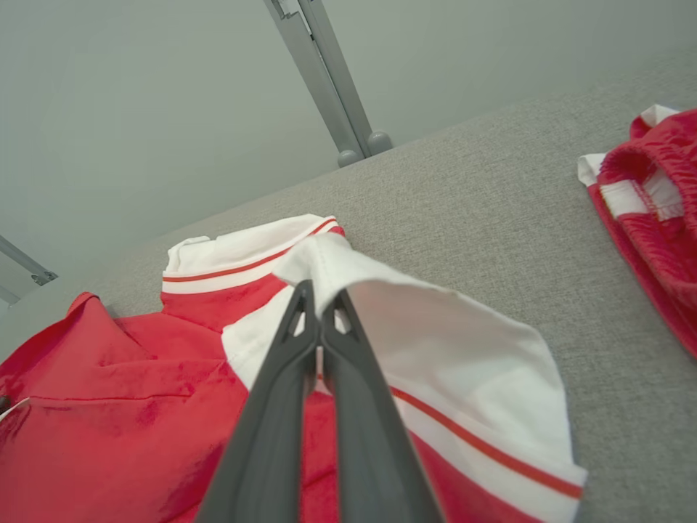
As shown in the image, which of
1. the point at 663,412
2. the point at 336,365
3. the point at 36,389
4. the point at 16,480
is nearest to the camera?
the point at 336,365

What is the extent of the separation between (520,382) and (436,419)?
0.033 m

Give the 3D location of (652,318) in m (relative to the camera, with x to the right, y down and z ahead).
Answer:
(0.122, 0.023, 0.154)

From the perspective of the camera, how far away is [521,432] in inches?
5.08

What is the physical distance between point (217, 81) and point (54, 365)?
48.4cm

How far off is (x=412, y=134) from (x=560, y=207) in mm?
464

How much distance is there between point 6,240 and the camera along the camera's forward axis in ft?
2.757

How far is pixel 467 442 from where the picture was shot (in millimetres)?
129

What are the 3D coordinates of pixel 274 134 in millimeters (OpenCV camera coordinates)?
(-130, -224, 620)

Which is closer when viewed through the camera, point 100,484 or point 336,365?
point 336,365

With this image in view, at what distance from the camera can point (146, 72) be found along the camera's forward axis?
0.542 m

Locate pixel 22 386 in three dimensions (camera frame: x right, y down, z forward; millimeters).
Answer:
(-265, 102, 255)

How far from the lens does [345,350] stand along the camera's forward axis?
0.077m

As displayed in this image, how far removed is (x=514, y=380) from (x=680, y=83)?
0.850 feet

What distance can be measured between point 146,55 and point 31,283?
0.785 m

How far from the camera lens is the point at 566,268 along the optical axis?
182 mm

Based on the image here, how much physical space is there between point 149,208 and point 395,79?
0.570m

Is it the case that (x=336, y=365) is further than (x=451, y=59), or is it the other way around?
(x=451, y=59)

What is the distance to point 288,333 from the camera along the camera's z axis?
0.273ft

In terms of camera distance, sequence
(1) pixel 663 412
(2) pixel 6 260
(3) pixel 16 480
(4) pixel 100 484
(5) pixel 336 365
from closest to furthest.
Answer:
(5) pixel 336 365 → (1) pixel 663 412 → (4) pixel 100 484 → (3) pixel 16 480 → (2) pixel 6 260

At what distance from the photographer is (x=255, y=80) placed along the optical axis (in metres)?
0.555

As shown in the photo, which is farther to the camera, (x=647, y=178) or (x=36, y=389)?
(x=36, y=389)

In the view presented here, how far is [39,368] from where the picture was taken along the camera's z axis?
0.267m
